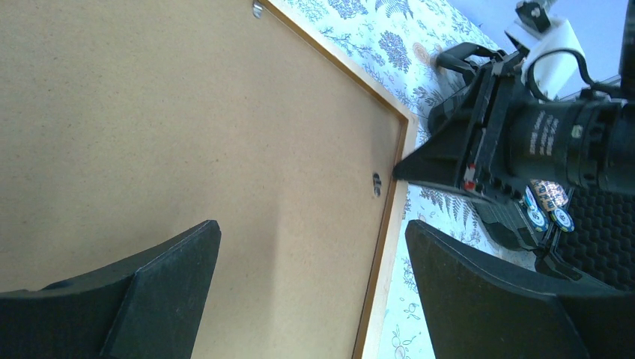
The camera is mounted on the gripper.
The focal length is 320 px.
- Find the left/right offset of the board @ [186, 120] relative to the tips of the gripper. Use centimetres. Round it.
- 9cm left
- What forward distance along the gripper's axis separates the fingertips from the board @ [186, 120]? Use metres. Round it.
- 0.10m
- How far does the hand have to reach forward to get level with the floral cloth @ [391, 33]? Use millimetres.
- 345mm
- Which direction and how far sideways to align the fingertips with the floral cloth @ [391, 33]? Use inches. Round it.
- 4in right
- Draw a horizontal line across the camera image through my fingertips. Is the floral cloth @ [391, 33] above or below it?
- above
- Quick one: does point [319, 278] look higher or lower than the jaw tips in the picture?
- lower
